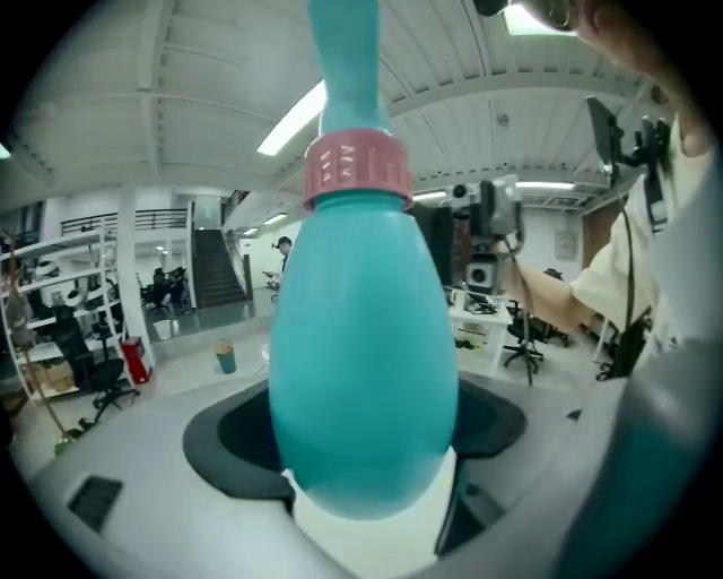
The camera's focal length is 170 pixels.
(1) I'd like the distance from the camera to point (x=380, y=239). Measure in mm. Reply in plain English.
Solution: 112 millimetres from the camera.
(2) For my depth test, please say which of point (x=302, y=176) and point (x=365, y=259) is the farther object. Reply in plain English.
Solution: Point (x=302, y=176), by depth.
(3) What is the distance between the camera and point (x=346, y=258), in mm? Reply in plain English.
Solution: 110 millimetres.
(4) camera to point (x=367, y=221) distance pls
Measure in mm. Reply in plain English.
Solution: 113 millimetres or so.
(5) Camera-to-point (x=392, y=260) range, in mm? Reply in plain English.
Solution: I'd estimate 111 millimetres.
